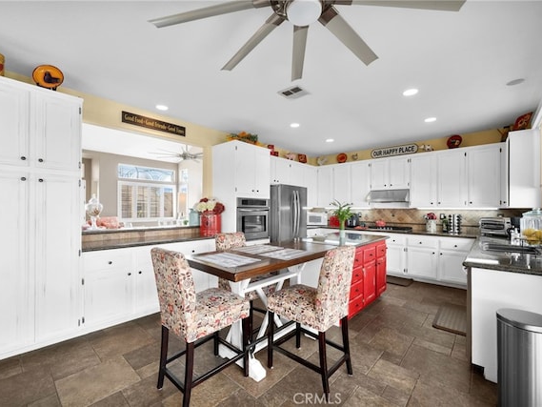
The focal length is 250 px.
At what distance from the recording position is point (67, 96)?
2491 millimetres

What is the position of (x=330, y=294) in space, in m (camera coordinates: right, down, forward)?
(0.43, 0.66, 1.81)

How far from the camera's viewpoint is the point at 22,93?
88.8 inches

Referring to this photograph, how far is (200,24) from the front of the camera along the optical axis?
6.10ft

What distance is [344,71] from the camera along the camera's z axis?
8.14ft

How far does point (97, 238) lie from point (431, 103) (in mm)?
4607

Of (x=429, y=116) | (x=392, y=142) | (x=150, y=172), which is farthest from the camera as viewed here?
(x=150, y=172)

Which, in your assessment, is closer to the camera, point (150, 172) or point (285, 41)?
point (285, 41)

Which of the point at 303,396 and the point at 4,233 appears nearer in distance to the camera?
the point at 303,396

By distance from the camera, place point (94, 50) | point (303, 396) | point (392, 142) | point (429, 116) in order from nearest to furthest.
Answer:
point (303, 396) < point (94, 50) < point (429, 116) < point (392, 142)

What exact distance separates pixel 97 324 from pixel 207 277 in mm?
1362

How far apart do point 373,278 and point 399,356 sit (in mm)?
1235

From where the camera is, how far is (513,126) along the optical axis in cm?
382

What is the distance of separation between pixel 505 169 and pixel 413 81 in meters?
2.63

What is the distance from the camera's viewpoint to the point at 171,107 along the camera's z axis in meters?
3.37

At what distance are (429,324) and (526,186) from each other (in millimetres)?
2458

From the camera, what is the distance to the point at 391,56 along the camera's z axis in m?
2.22

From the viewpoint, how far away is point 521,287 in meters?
1.89

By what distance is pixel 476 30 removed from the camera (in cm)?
190

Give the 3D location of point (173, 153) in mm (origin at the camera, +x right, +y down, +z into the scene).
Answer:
(-2785, -1418, 7094)

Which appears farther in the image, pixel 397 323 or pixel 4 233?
pixel 397 323

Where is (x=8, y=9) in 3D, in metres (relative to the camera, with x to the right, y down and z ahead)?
(-1.86, -1.37, 1.74)

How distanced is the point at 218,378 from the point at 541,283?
2.53 metres
